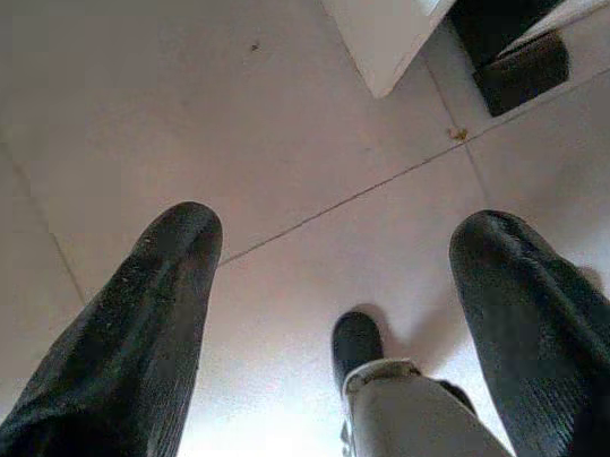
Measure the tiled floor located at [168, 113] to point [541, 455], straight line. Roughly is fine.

Approx. 63 centimetres

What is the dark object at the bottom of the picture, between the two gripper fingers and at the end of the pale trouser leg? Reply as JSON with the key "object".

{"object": "shoe"}

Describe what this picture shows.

Two dark gripper fingers reach over a pale tiled floor, with a person's shoe and light trouser leg below and a white panel edge and a dark object near the top right.

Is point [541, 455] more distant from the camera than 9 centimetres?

No

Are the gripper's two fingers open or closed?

Open, spread apart

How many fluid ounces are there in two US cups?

There are 16 US fluid ounces in two US cups.

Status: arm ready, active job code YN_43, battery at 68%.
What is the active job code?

The active job code is YN_43.

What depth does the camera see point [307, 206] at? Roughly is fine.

Approx. 62 centimetres

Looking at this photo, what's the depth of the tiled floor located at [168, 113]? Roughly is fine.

Approx. 62 centimetres

